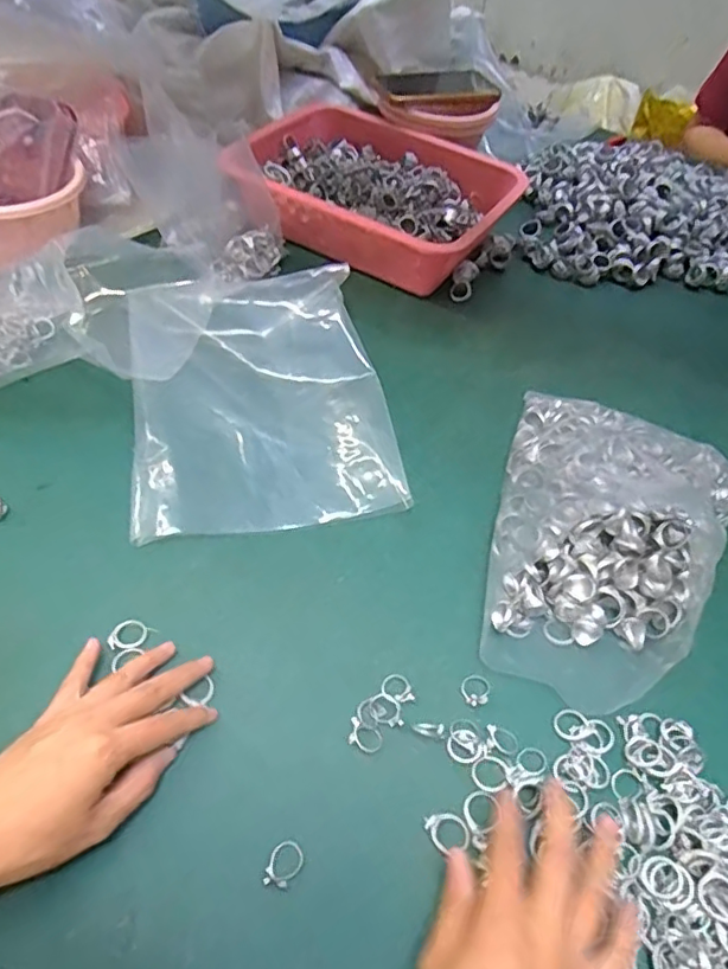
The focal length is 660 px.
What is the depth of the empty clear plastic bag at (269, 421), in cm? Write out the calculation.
Edges: (131, 495), (411, 495)
Real span ≈ 23.7 cm
Span in the image = 411 - 131 = 280 px
Distance = focal length × real span / span in the image = 660 × 23.7 / 280 = 55.9 cm
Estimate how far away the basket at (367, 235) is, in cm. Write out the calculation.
Edges: (250, 137), (490, 231)
Real span ≈ 30.3 cm
Span in the image = √((490 - 250)² + (231 - 137)²) = 258 px
Distance = focal length × real span / span in the image = 660 × 30.3 / 258 = 77.5 cm
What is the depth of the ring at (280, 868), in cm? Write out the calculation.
Edges: (293, 840), (276, 888)
Real span ≈ 2.8 cm
Span in the image = √((293 - 276)² + (888 - 840)²) = 51 px
Distance = focal length × real span / span in the image = 660 × 2.8 / 51 = 36.2 cm
